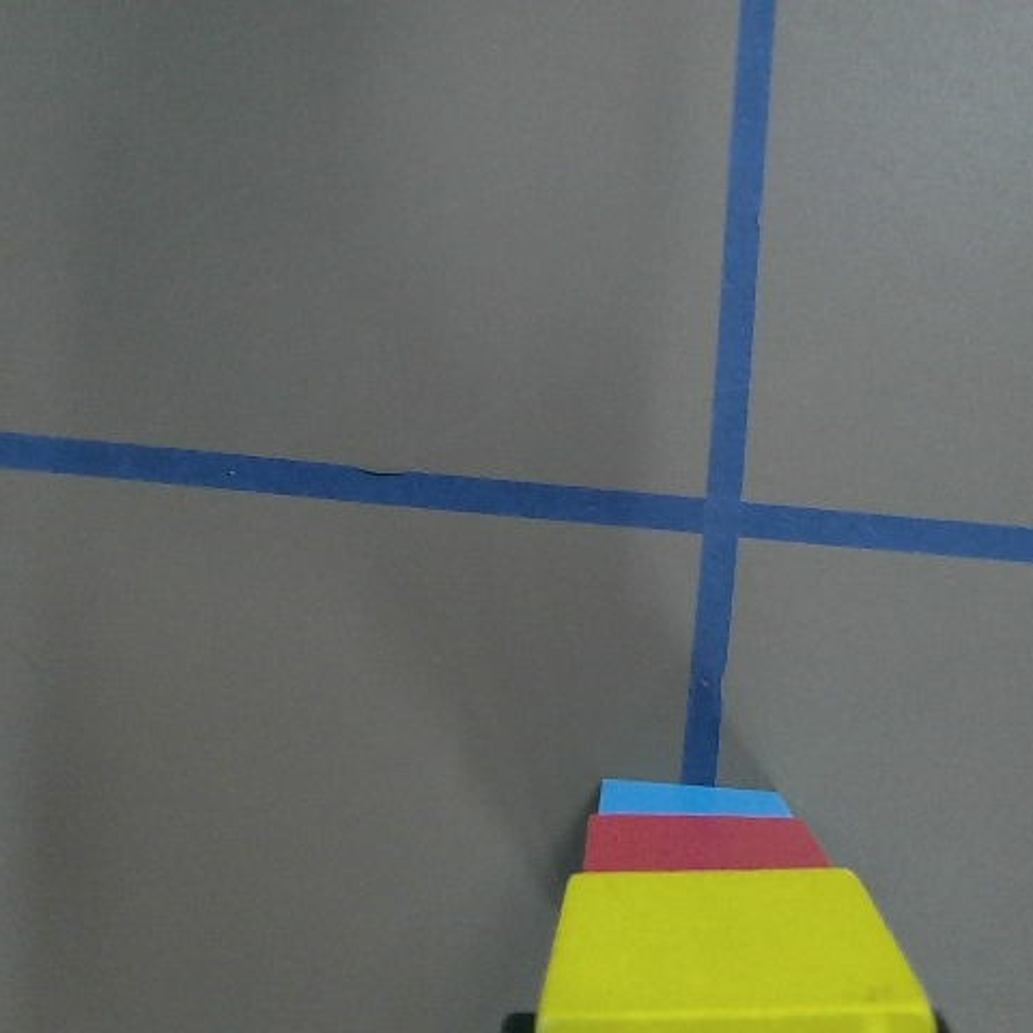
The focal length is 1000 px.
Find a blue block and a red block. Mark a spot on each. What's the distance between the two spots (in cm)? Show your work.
Blue block: at (620, 797), depth ≈ 27.1 cm
Red block: at (620, 840), depth ≈ 22.0 cm
Gap in the image plane ≈ 0.5 cm
Depth gap = 27.1 − 22.0 = 5.1 cm
Distance = √(gap in the image plane² + depth gap²) = √(0.5² + 5.1²) = 5.1 cm
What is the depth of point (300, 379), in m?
0.280
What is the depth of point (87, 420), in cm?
27.8
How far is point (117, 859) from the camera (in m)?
0.278
